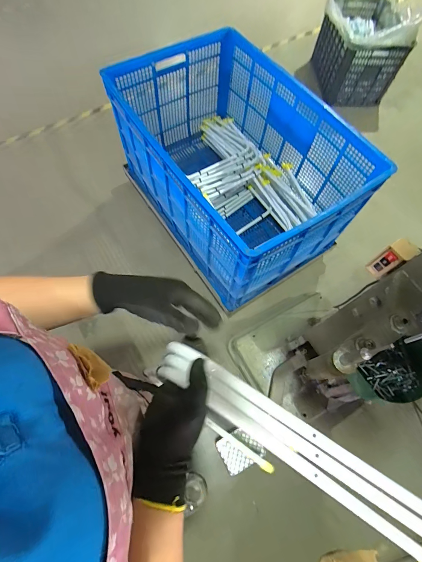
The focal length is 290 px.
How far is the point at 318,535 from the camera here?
1118 millimetres

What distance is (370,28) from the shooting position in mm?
1877

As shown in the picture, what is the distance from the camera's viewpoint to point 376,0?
1.854 metres

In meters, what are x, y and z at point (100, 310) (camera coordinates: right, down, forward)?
(-0.147, 0.040, 0.384)

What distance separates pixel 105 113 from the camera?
1.768 metres

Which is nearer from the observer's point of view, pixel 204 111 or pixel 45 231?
pixel 204 111

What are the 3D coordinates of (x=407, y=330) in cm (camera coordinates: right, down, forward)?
(32.5, 8.1, 47.6)

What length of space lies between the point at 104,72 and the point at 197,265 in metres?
0.889

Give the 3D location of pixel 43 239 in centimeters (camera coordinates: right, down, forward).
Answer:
(-136.7, -33.9, 235.0)

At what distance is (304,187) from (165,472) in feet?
4.732

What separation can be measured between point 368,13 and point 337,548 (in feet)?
9.594

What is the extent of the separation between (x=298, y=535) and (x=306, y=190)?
1.502 meters

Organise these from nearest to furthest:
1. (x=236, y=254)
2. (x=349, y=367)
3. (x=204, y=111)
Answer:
(x=349, y=367) < (x=236, y=254) < (x=204, y=111)

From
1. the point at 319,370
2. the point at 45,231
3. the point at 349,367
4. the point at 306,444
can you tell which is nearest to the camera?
the point at 306,444

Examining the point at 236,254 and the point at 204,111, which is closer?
the point at 236,254

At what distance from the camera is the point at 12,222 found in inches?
87.90

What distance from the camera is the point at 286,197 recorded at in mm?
1473

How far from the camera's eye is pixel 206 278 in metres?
1.449

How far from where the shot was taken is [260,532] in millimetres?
1170

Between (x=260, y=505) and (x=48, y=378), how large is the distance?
1.363m

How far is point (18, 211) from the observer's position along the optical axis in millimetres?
2190

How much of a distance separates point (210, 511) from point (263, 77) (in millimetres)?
1911
